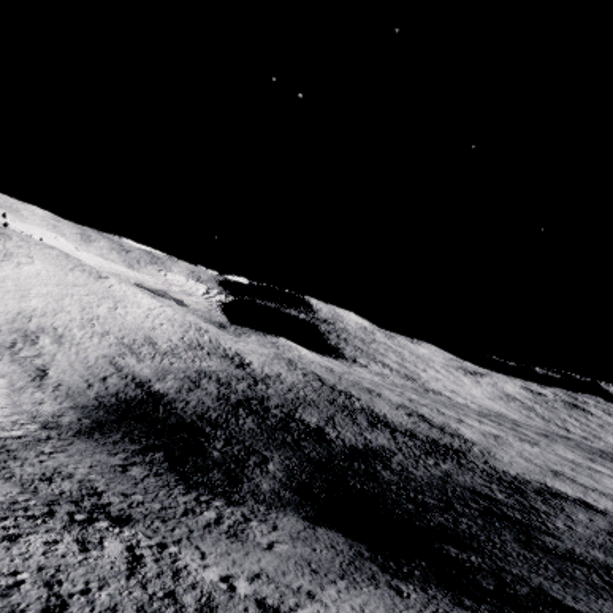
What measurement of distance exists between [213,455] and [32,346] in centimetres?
3470

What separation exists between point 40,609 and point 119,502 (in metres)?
17.8

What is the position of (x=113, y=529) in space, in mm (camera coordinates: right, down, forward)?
(-10563, 12288, 25672)

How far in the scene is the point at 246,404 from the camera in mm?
75031

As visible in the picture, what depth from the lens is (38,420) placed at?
50877mm

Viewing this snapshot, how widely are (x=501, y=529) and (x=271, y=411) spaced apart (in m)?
39.8

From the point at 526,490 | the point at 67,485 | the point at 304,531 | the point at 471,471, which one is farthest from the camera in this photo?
the point at 471,471

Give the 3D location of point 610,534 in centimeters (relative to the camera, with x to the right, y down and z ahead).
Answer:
(3022, 2303, 4848)

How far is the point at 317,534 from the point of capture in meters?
34.9

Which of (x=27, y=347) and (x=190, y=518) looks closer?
(x=190, y=518)

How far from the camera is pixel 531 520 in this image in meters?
47.6

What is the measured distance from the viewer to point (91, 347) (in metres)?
76.6

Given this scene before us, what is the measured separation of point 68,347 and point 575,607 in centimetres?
6911

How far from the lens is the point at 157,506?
33209 mm

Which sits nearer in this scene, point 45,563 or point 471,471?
point 45,563

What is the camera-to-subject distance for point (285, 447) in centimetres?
5938

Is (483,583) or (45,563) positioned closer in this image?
(45,563)

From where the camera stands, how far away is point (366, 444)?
68623mm

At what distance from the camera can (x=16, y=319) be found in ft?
241

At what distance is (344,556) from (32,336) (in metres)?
59.3

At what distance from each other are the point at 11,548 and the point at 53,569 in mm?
2328

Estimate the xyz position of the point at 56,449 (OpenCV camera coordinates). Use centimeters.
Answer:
(-2228, 1291, 4277)

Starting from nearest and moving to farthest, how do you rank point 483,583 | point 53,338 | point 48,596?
point 48,596, point 483,583, point 53,338
